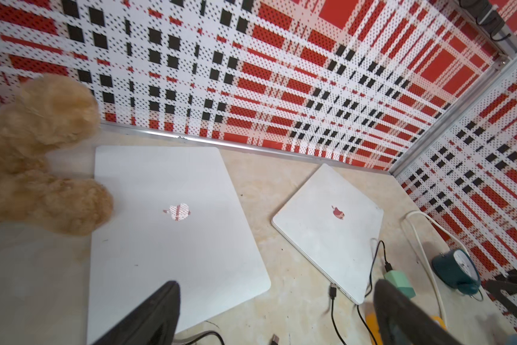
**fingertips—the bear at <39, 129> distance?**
Approximately 0.28 m.

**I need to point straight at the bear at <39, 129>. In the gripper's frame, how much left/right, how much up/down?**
Left: 0.24 m, up: 0.04 m.

